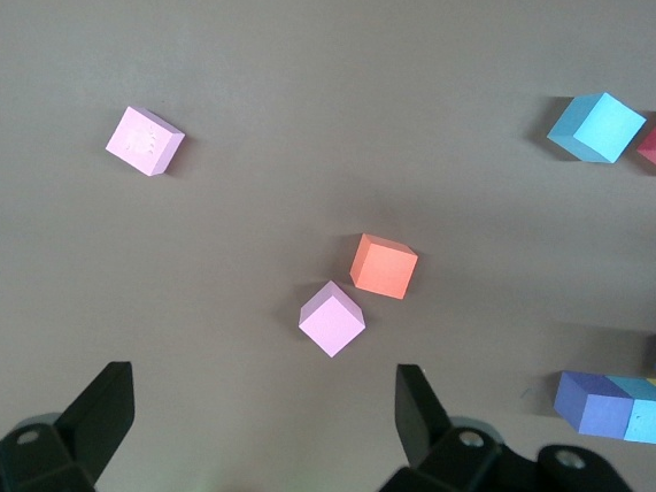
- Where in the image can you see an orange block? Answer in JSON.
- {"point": [386, 266]}
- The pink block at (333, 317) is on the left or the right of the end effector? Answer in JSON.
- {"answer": "right"}
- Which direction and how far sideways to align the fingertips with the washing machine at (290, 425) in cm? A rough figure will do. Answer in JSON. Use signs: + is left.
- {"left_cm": null}
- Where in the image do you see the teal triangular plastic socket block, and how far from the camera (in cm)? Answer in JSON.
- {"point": null, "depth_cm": null}
